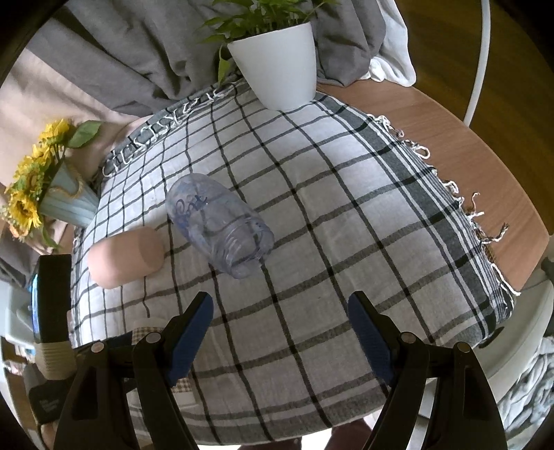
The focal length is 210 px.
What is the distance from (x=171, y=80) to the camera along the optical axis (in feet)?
1.09

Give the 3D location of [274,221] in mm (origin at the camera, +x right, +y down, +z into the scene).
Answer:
(-6, -18, 235)

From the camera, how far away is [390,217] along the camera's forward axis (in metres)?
0.20

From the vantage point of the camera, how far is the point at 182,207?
0.626 ft

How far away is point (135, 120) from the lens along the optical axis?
40.3 cm

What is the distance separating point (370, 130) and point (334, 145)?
60 mm

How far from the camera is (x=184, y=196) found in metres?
0.19

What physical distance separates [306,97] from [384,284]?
1.054 feet

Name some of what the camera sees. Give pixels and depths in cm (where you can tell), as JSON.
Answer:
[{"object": "pink cup", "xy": [126, 256], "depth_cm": 20.7}, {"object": "white plant pot", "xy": [277, 64], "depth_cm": 23.9}, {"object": "checked tablecloth", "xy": [329, 214], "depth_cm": 22.1}, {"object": "sunflower vase", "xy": [66, 204]}]

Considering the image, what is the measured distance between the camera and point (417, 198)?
200 millimetres

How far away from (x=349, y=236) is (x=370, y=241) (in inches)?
0.87

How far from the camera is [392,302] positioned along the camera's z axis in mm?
168

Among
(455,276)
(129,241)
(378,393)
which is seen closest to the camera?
(378,393)

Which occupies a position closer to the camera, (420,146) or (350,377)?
(350,377)

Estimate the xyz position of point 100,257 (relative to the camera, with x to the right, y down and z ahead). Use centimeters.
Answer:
(-23.4, 2.6, 20.4)

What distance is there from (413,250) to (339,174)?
4.81 inches

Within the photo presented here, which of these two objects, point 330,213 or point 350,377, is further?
point 330,213

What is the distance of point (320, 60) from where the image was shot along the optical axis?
0.32 meters
